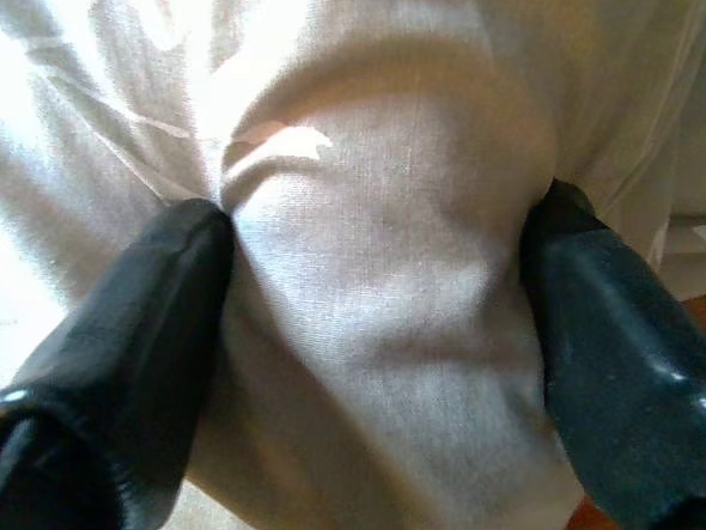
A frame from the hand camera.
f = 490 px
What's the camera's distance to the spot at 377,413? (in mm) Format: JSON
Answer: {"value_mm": 74}
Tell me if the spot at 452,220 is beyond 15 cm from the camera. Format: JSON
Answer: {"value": false}
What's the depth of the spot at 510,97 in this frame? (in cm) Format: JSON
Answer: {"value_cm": 6.8}
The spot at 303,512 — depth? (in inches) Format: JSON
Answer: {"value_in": 3.1}
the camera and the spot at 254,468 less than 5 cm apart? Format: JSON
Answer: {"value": false}
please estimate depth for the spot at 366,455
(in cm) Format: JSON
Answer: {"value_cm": 7.6}
